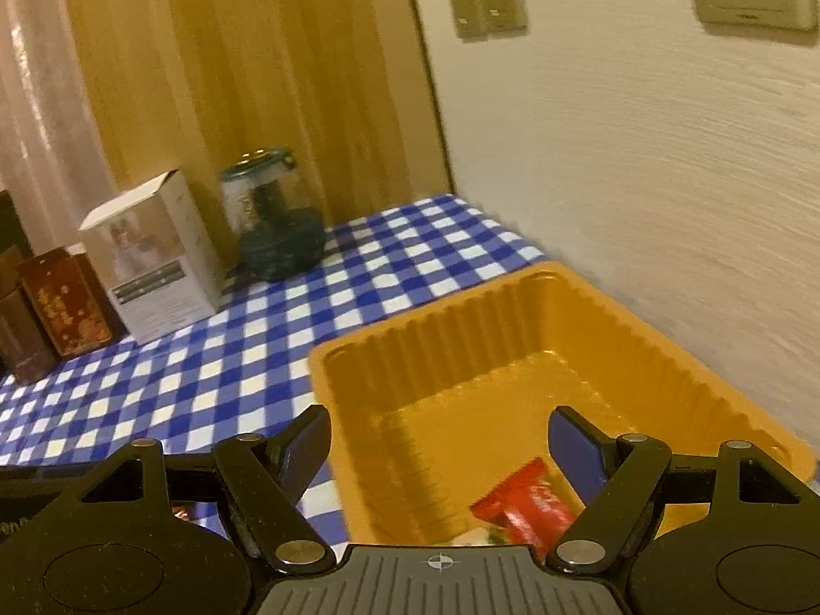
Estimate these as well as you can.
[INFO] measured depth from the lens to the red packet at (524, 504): 23.8 cm
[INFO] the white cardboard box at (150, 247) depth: 51.4 cm
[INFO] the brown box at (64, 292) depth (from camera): 51.9 cm
